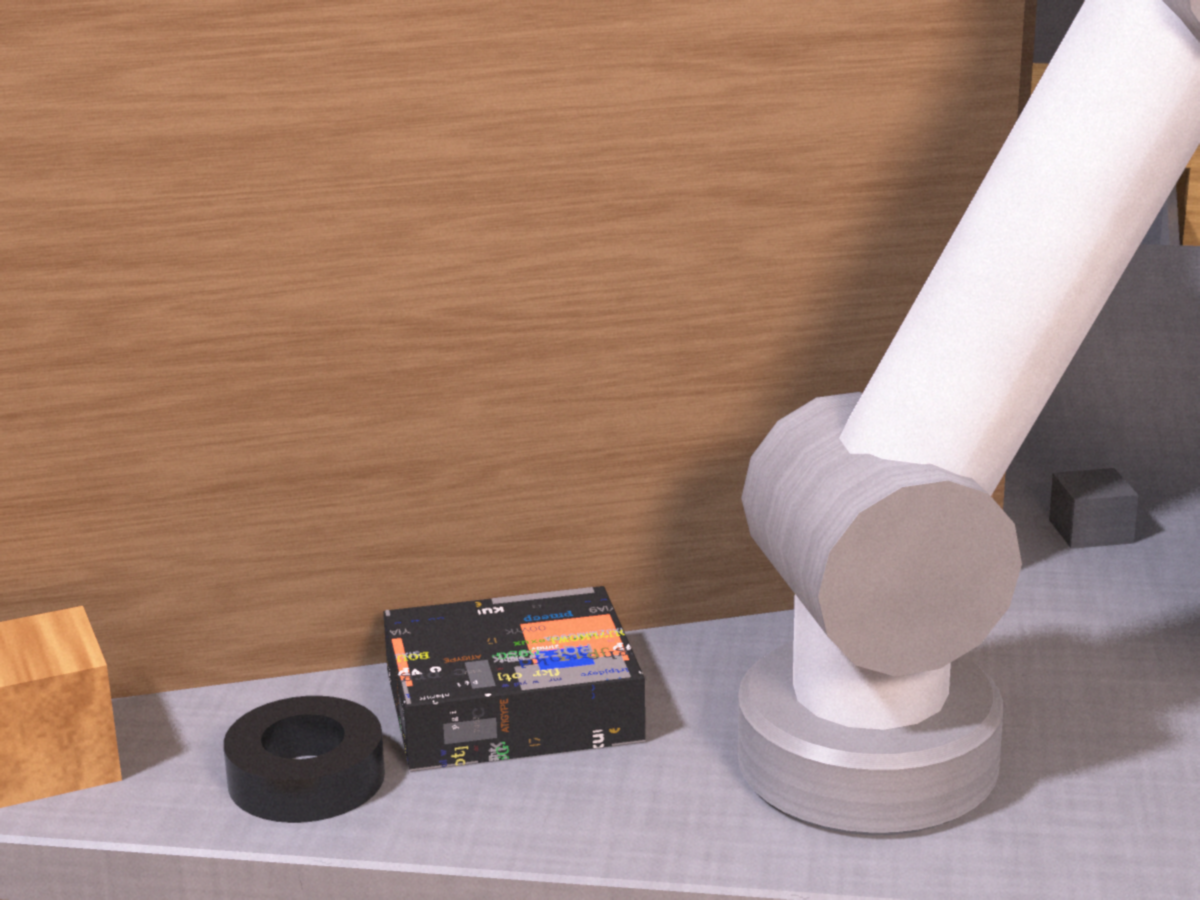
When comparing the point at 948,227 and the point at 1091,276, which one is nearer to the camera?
the point at 1091,276

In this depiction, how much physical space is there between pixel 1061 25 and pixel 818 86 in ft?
9.05

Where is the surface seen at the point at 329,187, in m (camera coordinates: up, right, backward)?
(0.101, -0.104, -0.807)

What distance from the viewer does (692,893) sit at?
0.75m

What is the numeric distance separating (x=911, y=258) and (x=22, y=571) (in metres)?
0.38

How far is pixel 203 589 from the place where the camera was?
0.86 metres

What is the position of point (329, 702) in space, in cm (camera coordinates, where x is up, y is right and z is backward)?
(-9.9, -10.7, -83.0)

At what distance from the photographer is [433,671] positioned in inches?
32.60

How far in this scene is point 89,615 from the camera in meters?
0.85

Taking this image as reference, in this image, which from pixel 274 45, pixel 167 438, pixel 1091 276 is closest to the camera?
pixel 1091 276

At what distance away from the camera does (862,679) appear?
2.518ft

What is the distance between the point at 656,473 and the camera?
889 millimetres

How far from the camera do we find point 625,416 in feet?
2.87

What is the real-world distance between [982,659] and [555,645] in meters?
0.18

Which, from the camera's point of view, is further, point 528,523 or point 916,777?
point 528,523

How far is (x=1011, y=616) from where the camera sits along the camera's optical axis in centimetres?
92.3

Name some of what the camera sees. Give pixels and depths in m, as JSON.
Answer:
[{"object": "block", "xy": [1093, 508], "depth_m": 0.973}]

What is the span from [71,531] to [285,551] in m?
0.09
